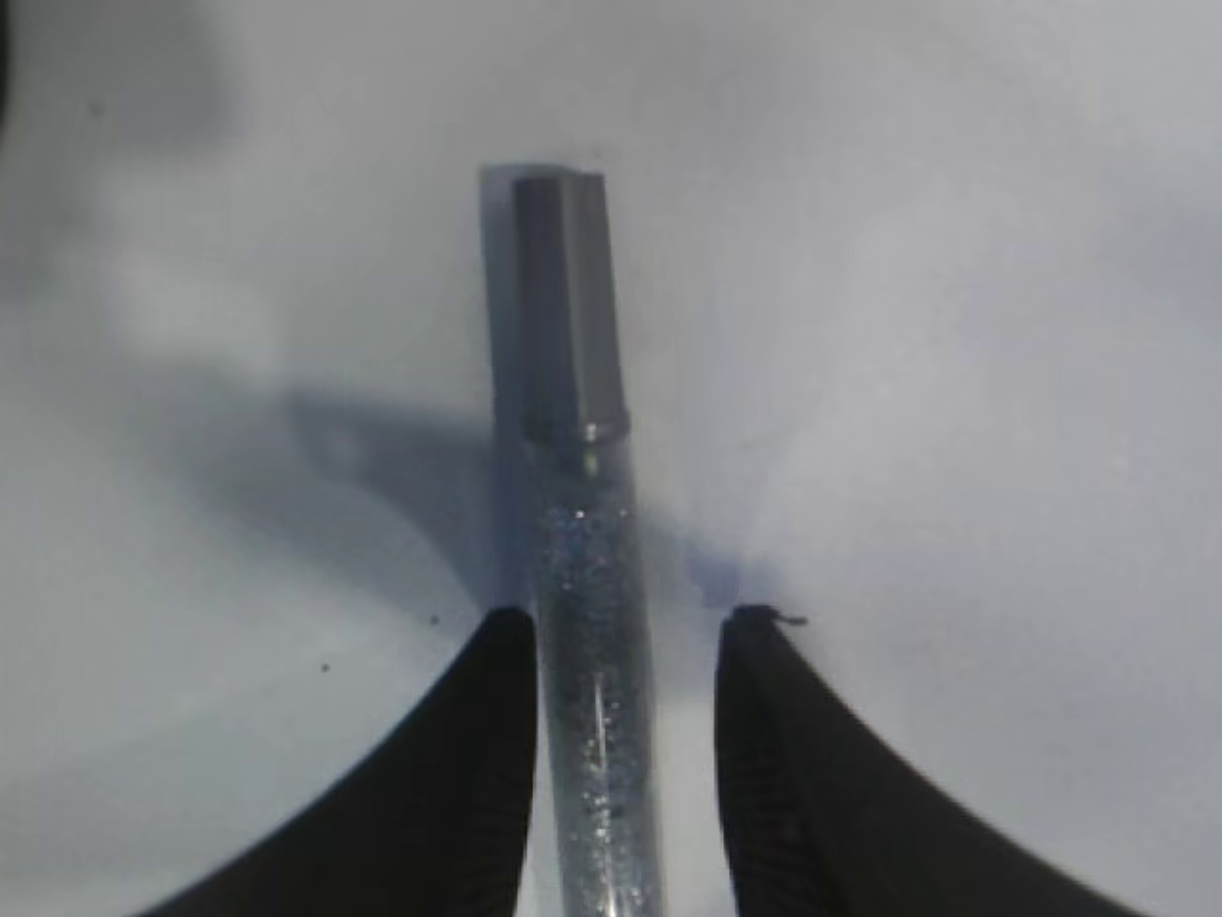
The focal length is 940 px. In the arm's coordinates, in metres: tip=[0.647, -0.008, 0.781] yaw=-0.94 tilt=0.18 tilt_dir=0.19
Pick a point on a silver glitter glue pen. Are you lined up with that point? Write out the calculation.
Silver glitter glue pen: pixel (583, 575)
Where the gripper would land: (625, 658)
Gap right in the image ~ -0.006 m
Gap up in the image ~ 0.012 m
Image right, in the arm's axes = (cos(yaw), sin(yaw)) = (cos(-0.94), sin(-0.94)) = (0.590, -0.808)
Image up, in the arm's axes = (-sin(yaw), cos(yaw)) = (0.808, 0.590)
Move = gap right * image right + gap up * image up = -0.006 * (0.590, -0.808) + 0.012 * (0.808, 0.590) = (0.006, 0.012) m
Goal = tip + move = (0.647, -0.008) + (0.006, 0.012) = (0.653, 0.004) m
Distance to move = sqrt(0.006**2 + 0.012**2) = 0.013 m
Lined up (within 0.02 m)? 0.013 < 0.02, so yes
